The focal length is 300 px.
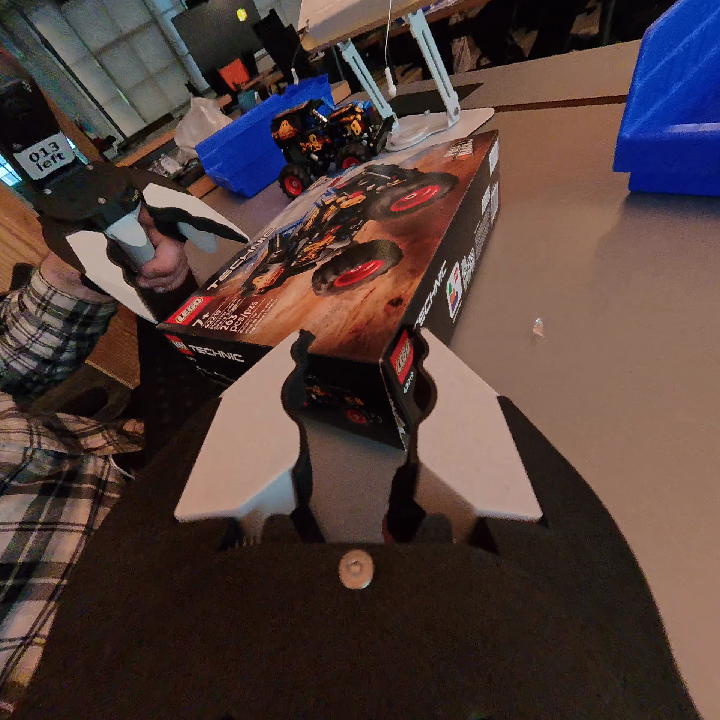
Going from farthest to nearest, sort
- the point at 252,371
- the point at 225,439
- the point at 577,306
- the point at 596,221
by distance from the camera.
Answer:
the point at 596,221 → the point at 577,306 → the point at 252,371 → the point at 225,439

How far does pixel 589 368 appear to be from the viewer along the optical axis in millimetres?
182

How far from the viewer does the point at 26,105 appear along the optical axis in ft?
0.684

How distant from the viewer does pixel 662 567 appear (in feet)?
0.406

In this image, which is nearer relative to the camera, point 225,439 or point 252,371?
point 225,439

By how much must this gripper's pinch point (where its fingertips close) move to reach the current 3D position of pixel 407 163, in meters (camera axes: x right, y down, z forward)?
(0.042, -0.165, 0.123)

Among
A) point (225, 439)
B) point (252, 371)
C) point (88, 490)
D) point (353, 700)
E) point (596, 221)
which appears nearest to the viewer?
point (353, 700)

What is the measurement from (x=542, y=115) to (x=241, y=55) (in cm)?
666.7

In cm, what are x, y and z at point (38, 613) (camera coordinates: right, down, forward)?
(-23.2, 18.3, 21.8)

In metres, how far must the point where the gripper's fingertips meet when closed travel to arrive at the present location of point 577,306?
0.162

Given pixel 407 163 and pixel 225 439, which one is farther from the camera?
pixel 407 163

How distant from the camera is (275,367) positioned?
0.104m

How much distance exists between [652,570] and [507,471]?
0.119m

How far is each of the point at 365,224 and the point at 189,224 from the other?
0.178 meters

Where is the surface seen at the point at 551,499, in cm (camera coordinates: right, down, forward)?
(4.1, 3.0, 6.4)

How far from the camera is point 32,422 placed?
0.272 m

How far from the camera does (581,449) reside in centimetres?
15.9

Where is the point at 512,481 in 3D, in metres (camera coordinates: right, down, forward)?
(0.034, 0.027, 0.068)

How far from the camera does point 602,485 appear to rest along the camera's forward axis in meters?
0.147

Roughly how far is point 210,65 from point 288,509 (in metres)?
6.979

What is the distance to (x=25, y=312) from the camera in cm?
36.7

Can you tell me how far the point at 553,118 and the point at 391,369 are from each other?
0.449 meters

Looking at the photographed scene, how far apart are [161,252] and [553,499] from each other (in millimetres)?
375

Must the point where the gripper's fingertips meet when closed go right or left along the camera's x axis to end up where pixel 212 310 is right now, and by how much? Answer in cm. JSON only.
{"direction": "left", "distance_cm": 10.4}

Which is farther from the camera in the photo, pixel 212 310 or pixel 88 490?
pixel 88 490

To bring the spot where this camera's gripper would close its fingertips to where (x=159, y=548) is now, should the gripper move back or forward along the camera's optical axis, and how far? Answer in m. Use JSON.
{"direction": "back", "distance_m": 0.097}

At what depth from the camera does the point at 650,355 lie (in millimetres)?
174
